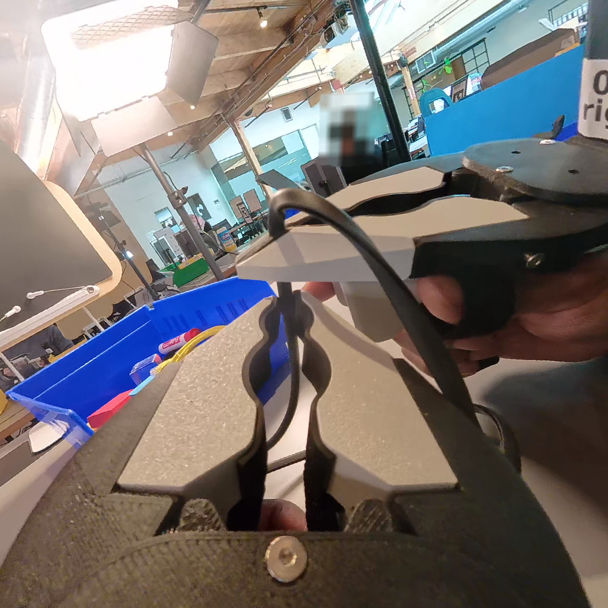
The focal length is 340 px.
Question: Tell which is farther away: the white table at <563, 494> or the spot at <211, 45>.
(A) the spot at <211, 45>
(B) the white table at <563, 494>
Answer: A

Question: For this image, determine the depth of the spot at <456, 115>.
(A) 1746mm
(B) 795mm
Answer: B

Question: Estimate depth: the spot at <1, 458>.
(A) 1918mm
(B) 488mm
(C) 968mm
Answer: B

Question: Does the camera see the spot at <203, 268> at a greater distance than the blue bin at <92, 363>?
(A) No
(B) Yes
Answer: B

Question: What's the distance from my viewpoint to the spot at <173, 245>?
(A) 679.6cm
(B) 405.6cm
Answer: B

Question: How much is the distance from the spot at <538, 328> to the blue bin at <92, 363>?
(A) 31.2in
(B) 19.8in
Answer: B

